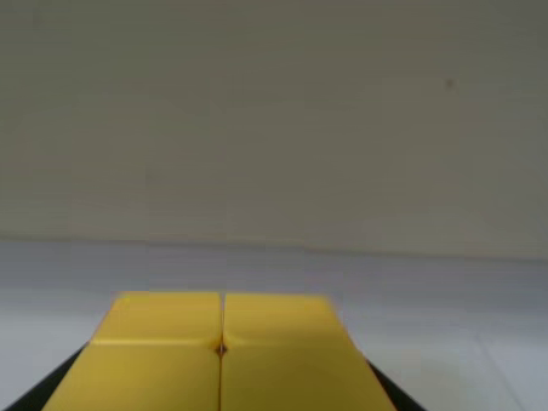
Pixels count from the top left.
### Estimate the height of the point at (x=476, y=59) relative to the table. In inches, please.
roughly 4.7 inches

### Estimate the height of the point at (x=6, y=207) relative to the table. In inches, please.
roughly 1.0 inches

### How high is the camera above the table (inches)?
roughly 6.0 inches

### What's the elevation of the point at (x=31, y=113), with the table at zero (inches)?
roughly 3.2 inches

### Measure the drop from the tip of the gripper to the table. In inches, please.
roughly 2.8 inches

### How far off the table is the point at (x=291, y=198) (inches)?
roughly 1.5 inches

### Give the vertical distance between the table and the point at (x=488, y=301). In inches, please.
roughly 0.0 inches

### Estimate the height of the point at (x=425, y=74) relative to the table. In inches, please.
roughly 4.4 inches

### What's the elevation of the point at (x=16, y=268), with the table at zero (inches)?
roughly 0.0 inches

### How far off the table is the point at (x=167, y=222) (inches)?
roughly 0.7 inches

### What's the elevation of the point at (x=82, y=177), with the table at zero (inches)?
roughly 1.8 inches

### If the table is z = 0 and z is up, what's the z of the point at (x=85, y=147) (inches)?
roughly 2.5 inches

